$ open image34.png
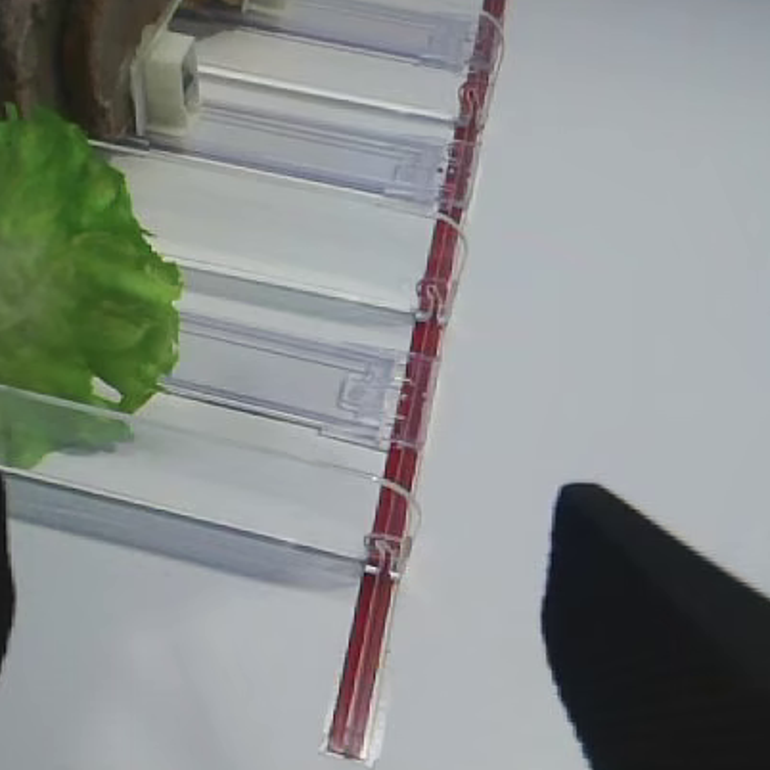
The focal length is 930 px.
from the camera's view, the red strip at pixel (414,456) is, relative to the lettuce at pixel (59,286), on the right.
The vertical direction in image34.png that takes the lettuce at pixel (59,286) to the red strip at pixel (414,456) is down.
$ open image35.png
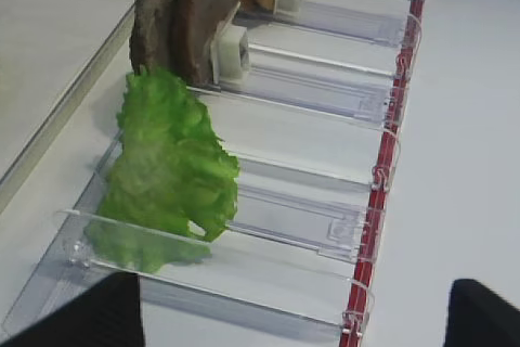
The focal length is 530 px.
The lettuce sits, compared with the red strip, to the left in the photo.
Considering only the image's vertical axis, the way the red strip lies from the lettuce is down.
